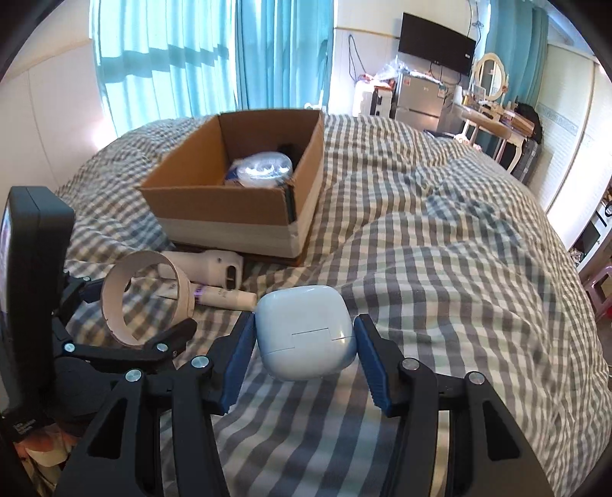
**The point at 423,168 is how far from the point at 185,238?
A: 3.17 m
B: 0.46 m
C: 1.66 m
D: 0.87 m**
B

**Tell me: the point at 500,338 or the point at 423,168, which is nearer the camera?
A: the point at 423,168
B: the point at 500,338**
B

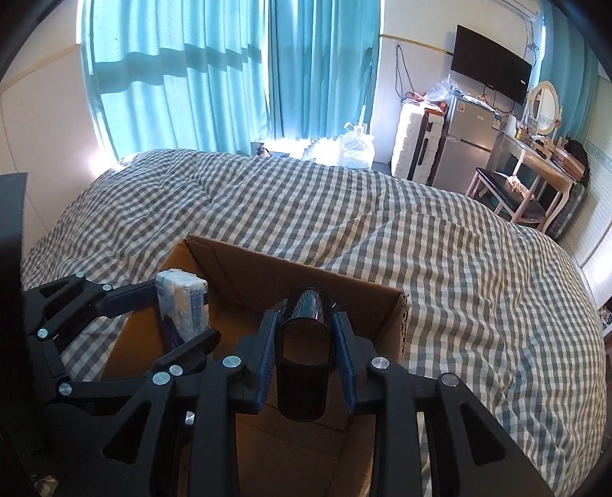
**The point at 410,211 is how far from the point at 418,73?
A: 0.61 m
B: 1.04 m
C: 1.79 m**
C

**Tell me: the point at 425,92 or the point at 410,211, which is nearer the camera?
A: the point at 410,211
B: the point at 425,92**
A

